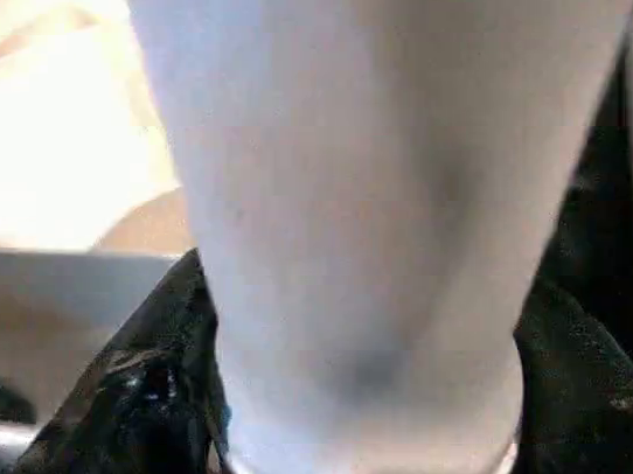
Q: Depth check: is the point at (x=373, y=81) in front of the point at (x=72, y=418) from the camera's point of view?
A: yes
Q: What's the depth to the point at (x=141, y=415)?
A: Relative to the camera, the point at (x=141, y=415) sits at a depth of 6.6 cm.
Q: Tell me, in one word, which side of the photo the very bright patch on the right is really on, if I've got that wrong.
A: Left
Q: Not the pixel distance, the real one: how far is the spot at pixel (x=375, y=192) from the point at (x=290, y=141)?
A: Going straight from the spot at pixel (x=375, y=192) to the point at (x=290, y=141) covers 1.0 cm.
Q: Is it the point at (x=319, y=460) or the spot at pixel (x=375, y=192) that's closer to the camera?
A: Of the spot at pixel (x=375, y=192) and the point at (x=319, y=460), the one nearer the lens is the spot at pixel (x=375, y=192).
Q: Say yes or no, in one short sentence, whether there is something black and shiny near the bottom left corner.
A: Yes, there is something black and shiny there.
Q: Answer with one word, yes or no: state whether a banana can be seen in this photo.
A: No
